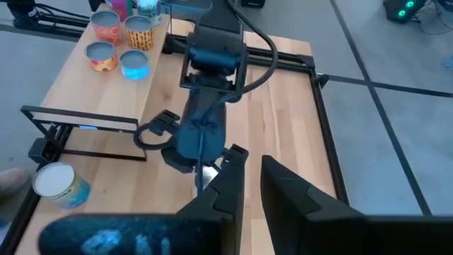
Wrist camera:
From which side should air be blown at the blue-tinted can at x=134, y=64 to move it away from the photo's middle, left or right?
right

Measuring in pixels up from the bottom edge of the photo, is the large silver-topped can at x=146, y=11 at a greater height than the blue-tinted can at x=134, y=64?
yes

